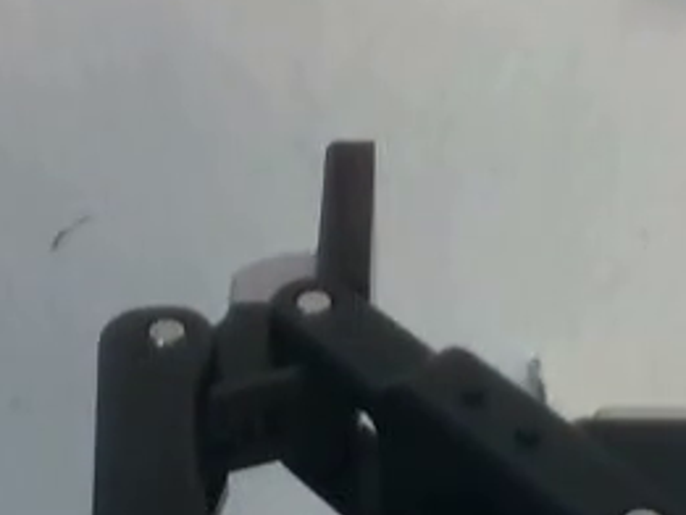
Prompt: The spot at pixel <40, 245> — depth?
Response: 50.2cm

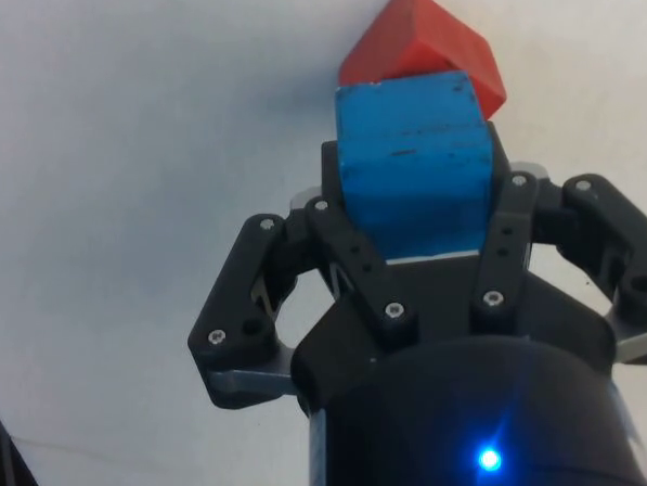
Prompt: The spot at pixel <69, 174> — depth?
Response: 35.5cm

